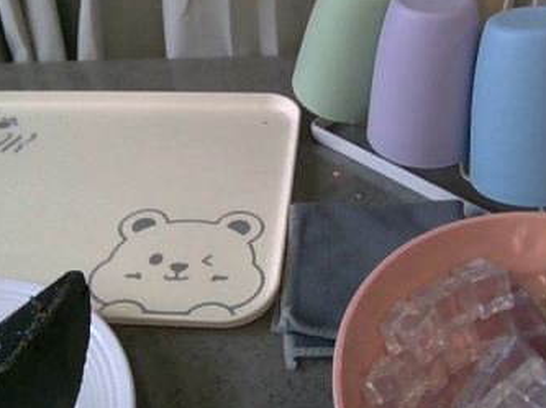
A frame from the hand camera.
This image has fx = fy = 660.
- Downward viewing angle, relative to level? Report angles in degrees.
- Roughly 38°
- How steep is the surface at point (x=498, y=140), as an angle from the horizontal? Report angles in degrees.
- Roughly 86°
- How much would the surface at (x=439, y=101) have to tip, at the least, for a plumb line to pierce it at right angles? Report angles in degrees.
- Roughly 87°
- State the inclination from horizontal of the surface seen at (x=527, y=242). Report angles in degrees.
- Roughly 67°
